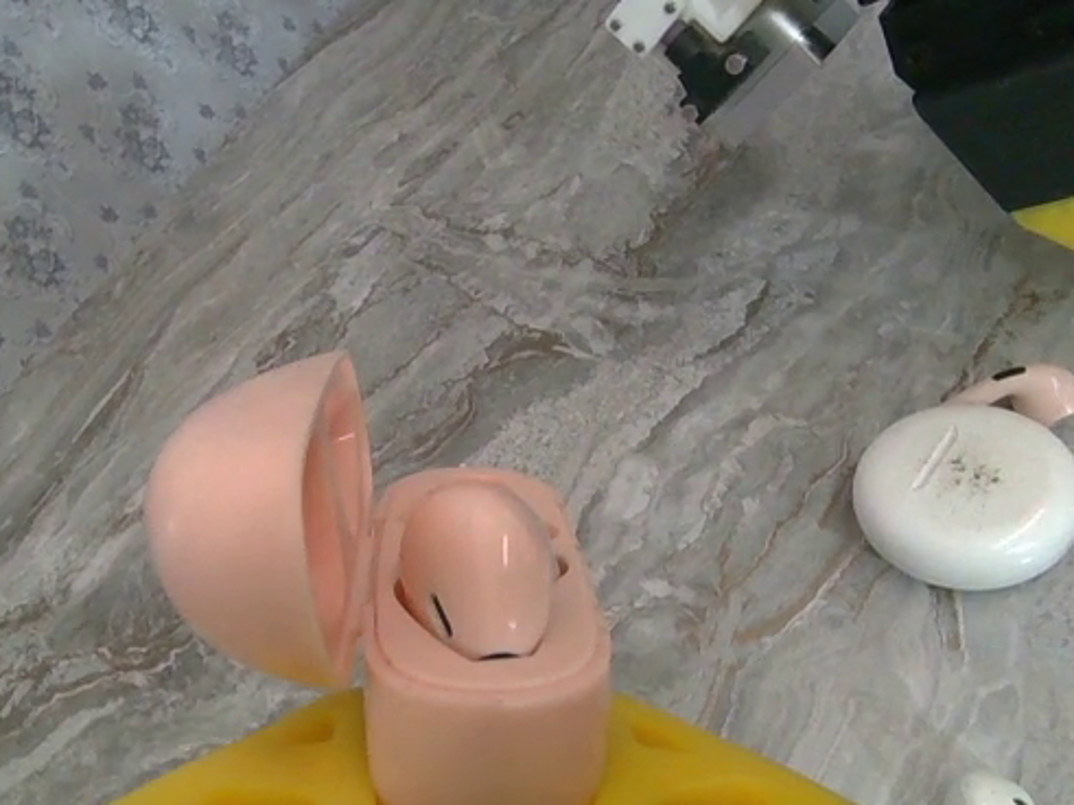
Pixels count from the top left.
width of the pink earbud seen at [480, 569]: 0.013 metres
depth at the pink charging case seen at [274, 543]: 0.065 metres
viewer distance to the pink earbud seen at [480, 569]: 0.066 metres
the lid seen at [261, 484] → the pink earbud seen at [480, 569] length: 0.018 metres
